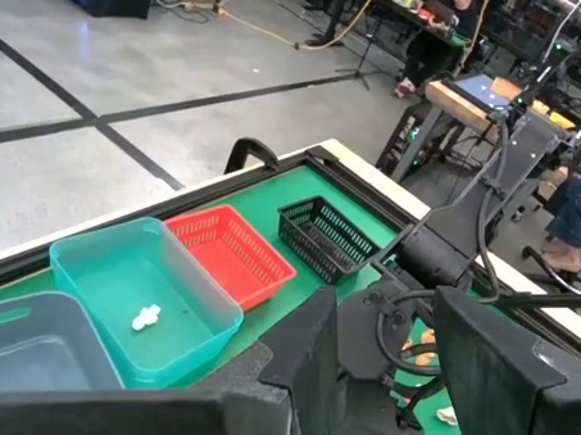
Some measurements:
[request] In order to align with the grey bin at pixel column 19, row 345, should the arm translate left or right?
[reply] left
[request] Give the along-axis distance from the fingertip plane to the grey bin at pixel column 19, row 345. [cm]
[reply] 24.0
